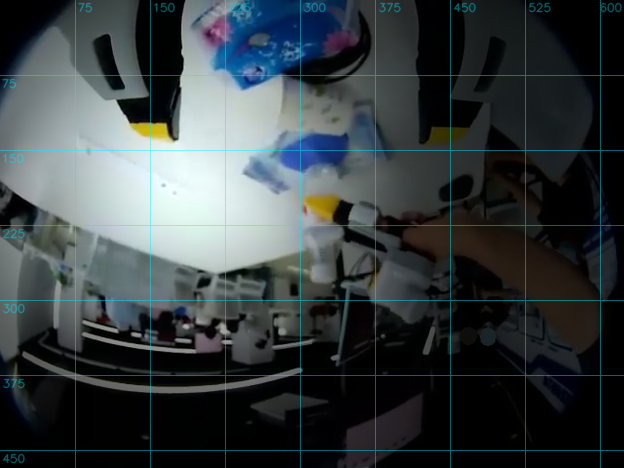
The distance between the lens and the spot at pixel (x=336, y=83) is 8 inches.
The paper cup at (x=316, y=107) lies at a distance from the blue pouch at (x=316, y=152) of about 5 inches.
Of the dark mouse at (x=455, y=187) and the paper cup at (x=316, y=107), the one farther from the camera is the dark mouse.
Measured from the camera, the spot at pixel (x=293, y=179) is 14 inches away.
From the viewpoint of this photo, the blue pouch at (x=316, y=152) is 12 inches away.
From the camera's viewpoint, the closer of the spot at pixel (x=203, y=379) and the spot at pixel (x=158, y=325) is the spot at pixel (x=158, y=325).
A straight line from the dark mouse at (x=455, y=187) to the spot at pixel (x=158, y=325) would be 138 inches long.
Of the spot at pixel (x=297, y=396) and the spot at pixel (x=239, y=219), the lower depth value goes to the spot at pixel (x=239, y=219).
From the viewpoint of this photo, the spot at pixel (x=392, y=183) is 15 inches away.
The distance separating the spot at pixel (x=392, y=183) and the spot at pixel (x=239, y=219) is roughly 15 inches.
